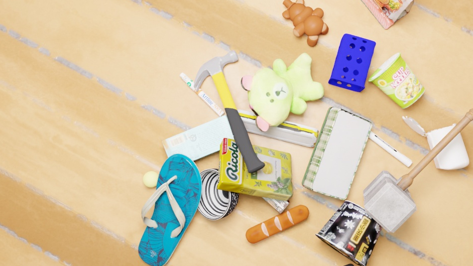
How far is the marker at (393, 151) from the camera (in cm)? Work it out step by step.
Edges: (369, 134), (411, 165)
Real span across the line of sight ≈ 12.7 cm
Span in pixels = √((411 − 369)² + (165 − 134)²) = 52 px
Focal length ≈ 460 px
Depth = focal length × real span / span in pixels = 460 × 12.7 / 52 = 112.3 cm
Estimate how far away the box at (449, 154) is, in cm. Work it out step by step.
Edges: (402, 116), (469, 164)
Real span across the line of sight ≈ 19.5 cm
Span in pixels = √((469 − 402)² + (164 − 116)²) = 82 px
Depth = focal length × real span / span in pixels = 460 × 19.5 / 82 = 109.4 cm
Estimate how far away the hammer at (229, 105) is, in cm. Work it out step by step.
Edges: (221, 56), (250, 173)
Real span across the line of sight ≈ 28.1 cm
Span in pixels = √((250 − 221)² + (173 − 56)²) = 121 px
Depth = focal length × real span / span in pixels = 460 × 28.1 / 121 = 106.8 cm
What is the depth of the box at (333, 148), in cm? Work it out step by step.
Edges: (352, 113), (323, 194)
Real span across the line of sight ≈ 20.5 cm
Span in pixels = √((352 − 323)² + (194 − 113)²) = 86 px
Depth = focal length × real span / span in pixels = 460 × 20.5 / 86 = 109.7 cm
